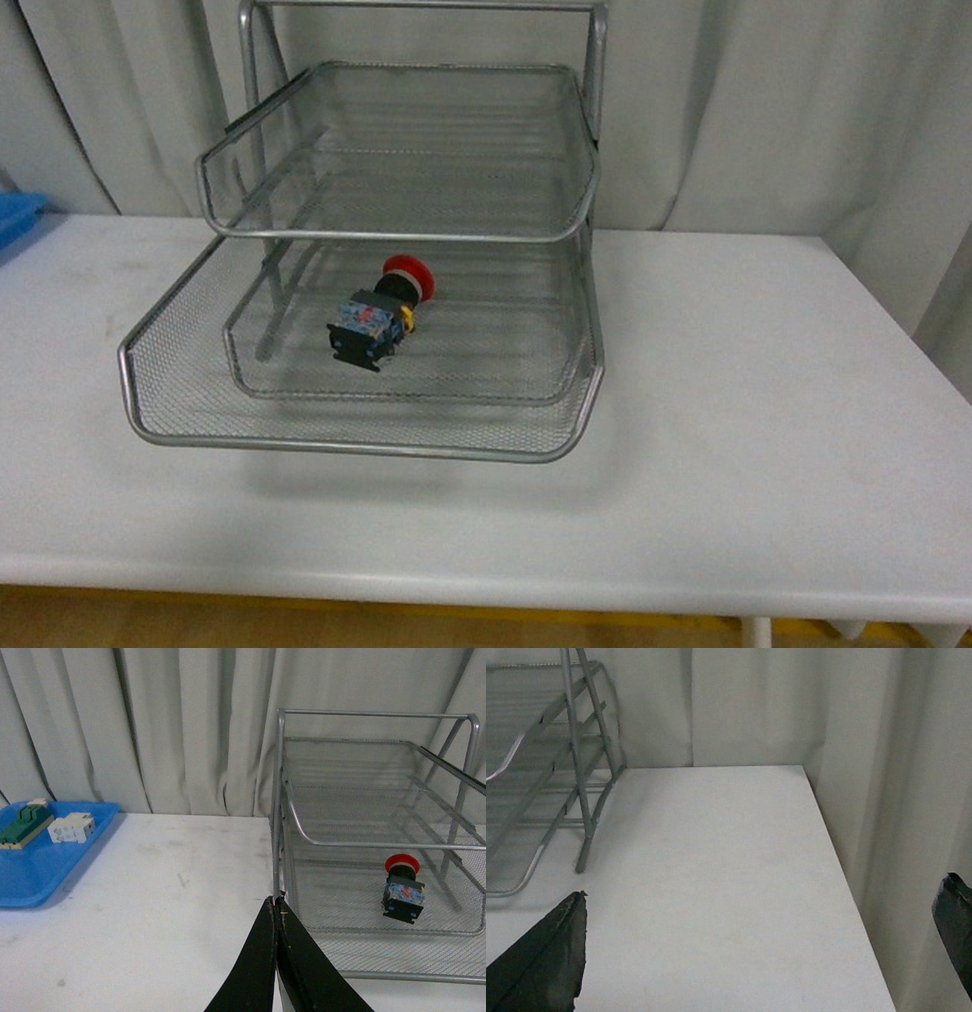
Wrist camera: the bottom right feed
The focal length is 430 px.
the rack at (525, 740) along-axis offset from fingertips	11.4 inches
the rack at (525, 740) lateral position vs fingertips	left: 7.0 inches
